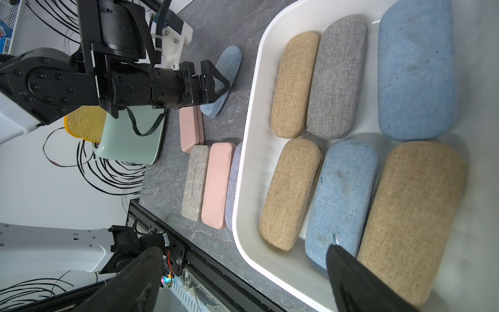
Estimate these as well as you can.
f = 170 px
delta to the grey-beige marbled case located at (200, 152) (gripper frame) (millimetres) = left by 106; down by 86; forward by 302
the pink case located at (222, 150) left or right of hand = left
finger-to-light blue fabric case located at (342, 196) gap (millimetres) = 161
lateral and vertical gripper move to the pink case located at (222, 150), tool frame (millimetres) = left by 48; down by 66
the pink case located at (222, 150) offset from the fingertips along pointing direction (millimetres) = 268
